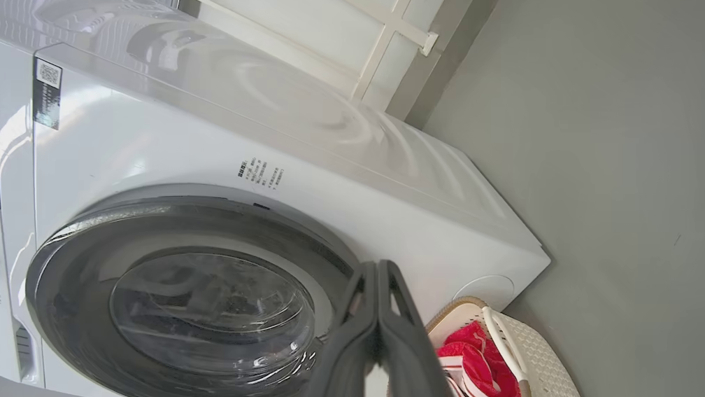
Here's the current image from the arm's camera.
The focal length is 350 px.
State how much farther from the camera pixel (537, 189) is than pixel (166, 84). Answer: About 9.5 inches
State how much farther from the camera pixel (282, 20) is than pixel (494, 290). Answer: About 28.3 inches
State how much farther from the camera pixel (289, 321) is than pixel (568, 365). Answer: About 5.5 inches
Find the depth of pixel (513, 36). Answer: About 37.6 inches
